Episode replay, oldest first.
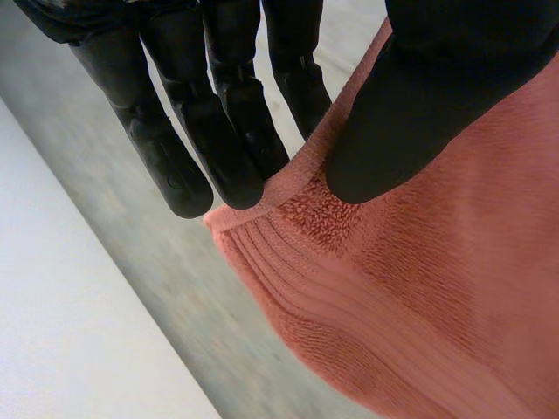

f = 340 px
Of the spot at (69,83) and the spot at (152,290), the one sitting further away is the spot at (69,83).
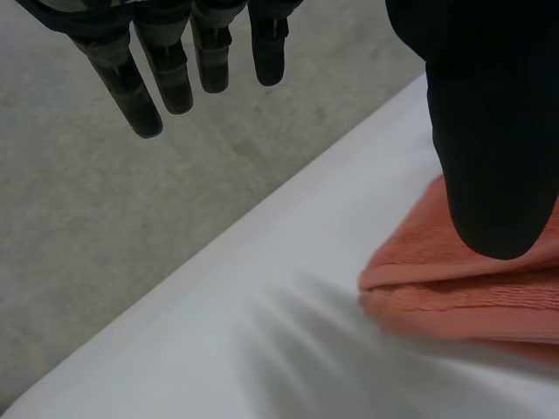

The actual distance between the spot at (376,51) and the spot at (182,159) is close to 503 mm.
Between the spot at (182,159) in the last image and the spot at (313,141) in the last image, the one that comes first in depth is the spot at (182,159) in the last image.
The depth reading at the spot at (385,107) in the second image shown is 763 mm.
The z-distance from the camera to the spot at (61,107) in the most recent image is 555 mm.
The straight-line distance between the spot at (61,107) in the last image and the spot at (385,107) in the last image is 631 mm.
